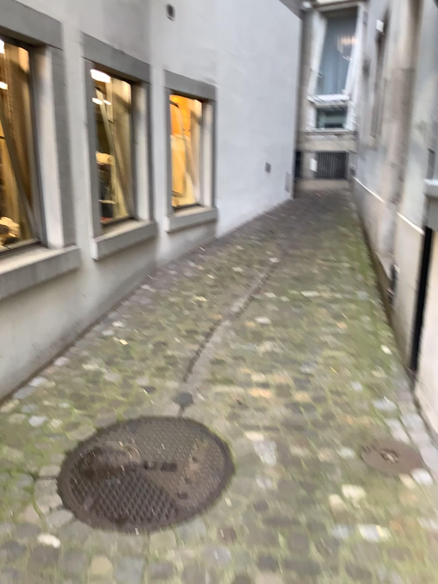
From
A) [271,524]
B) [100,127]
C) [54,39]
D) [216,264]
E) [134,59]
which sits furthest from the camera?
[216,264]

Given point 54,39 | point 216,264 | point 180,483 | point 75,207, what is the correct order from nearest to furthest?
point 180,483 → point 54,39 → point 75,207 → point 216,264

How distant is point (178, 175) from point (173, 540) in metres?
3.64

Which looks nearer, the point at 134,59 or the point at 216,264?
the point at 134,59

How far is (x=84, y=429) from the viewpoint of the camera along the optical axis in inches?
93.6

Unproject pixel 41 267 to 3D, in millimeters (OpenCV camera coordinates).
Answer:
(-995, -105, 2705)

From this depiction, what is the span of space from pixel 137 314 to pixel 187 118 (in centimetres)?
223

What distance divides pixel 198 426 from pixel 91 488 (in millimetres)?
608

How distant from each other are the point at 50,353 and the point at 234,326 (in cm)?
130

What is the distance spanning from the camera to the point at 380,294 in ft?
13.3

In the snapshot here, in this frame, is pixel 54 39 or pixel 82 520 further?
pixel 54 39

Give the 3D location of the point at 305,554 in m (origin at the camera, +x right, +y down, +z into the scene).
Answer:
(0.30, 0.92, 1.64)

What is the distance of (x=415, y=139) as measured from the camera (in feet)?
10.3

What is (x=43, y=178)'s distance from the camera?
9.57ft

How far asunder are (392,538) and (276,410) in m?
0.89

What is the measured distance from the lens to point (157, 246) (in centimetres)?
453

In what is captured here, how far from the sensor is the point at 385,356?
305cm

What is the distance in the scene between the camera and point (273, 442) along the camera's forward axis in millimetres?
2250

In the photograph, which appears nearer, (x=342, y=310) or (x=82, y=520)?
(x=82, y=520)

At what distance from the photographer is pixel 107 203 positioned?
364 centimetres

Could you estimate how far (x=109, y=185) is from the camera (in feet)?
12.0

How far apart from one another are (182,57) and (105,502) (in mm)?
3970

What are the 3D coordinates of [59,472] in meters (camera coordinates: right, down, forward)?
(-0.68, 0.80, 2.08)
